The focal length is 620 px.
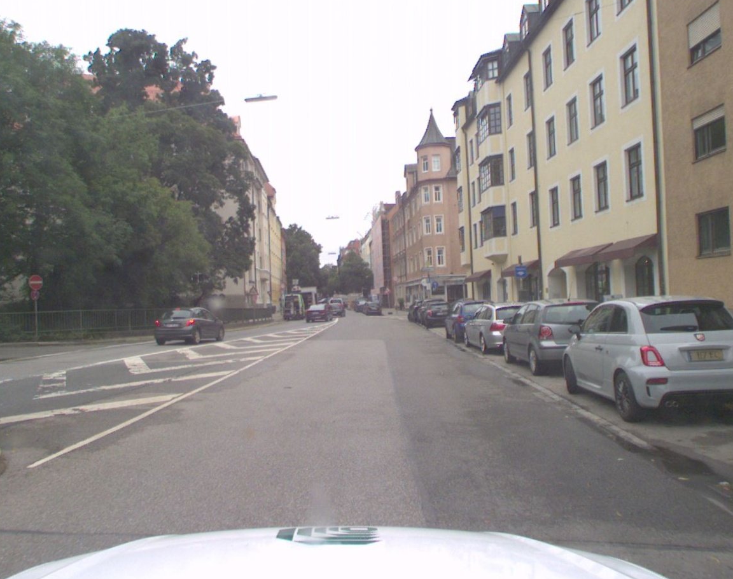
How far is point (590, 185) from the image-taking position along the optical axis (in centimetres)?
2653

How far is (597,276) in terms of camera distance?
27.1m

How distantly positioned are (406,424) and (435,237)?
59.8 meters

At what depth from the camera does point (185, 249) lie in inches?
1364

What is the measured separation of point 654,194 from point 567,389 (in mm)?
13701

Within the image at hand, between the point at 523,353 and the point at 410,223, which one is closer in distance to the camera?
the point at 523,353

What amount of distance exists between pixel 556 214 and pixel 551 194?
104 cm

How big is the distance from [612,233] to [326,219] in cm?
3946

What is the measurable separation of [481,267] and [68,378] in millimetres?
36856

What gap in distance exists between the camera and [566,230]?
29.5 metres

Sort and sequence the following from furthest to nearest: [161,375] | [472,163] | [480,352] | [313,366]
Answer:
1. [472,163]
2. [480,352]
3. [313,366]
4. [161,375]

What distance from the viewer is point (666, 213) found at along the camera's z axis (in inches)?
811

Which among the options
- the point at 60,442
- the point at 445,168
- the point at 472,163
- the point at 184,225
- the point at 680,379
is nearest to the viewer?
the point at 60,442

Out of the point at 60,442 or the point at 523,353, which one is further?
the point at 523,353

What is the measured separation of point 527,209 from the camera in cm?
3523

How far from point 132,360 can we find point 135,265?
68.8 feet

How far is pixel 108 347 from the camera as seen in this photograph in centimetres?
2318

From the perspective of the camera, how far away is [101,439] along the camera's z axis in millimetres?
6637

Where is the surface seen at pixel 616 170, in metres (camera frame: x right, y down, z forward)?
(9.28, -4.43, 24.09)

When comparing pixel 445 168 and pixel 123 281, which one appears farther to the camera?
pixel 445 168

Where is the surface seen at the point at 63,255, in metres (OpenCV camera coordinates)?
(-13.04, -1.44, 25.48)

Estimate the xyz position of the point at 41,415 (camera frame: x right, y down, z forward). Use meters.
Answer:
(-4.47, 1.71, 8.08)

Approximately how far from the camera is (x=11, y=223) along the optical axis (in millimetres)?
29032
